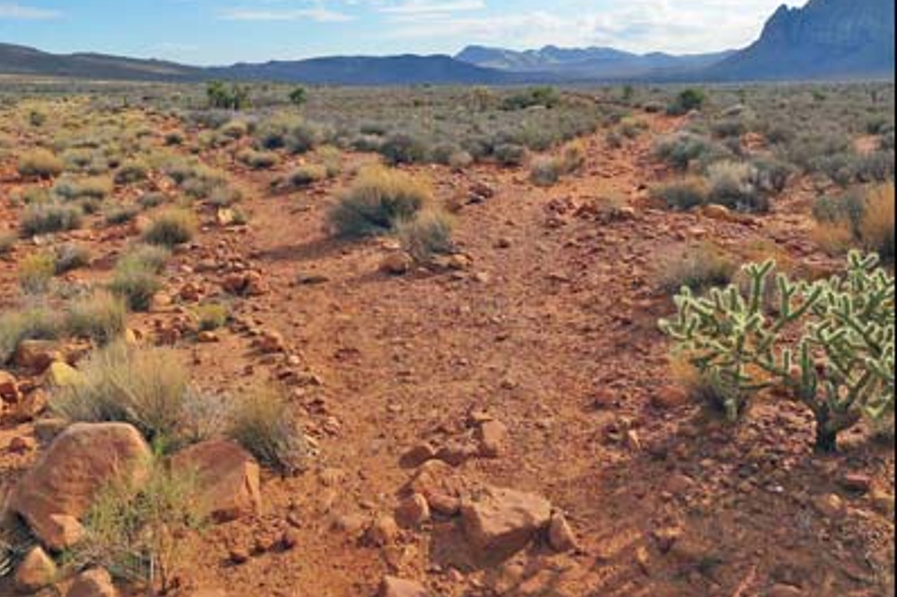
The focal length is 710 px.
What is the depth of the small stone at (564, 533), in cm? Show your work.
Endpoints: (555, 508), (565, 552)
True span ≈ 23.3 cm
Apparent span = sqrt((565 - 555)^2 + (552 - 508)^2) = 45 px
Depth = focal length * true span / apparent span = 710 * 23.3 / 45 = 367.6 cm
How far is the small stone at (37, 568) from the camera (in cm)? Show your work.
Endpoints: (35, 545), (35, 591)
True span ≈ 21.9 cm
Apparent span = 591 - 545 = 46 px
Depth = focal length * true span / apparent span = 710 * 21.9 / 46 = 338.0 cm
